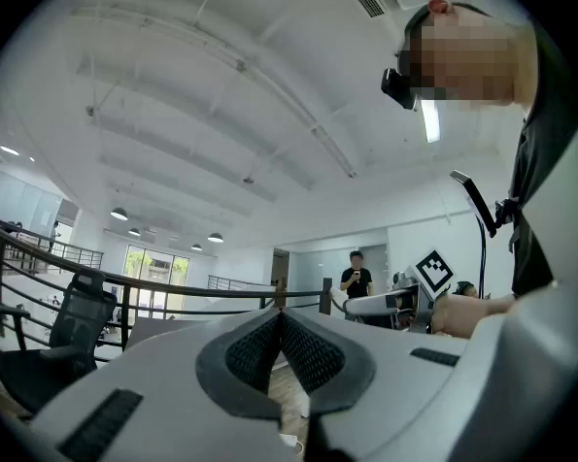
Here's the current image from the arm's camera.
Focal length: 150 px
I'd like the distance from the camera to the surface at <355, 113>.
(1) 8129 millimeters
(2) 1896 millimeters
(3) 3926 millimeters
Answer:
2
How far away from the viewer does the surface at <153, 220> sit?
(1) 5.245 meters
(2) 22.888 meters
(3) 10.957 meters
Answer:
1
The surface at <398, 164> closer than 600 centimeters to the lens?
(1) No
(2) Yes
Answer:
2
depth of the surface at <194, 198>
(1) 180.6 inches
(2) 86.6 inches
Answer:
1
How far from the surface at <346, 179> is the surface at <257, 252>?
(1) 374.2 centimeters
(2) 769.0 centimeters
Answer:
1
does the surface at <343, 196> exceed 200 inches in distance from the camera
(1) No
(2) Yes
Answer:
1
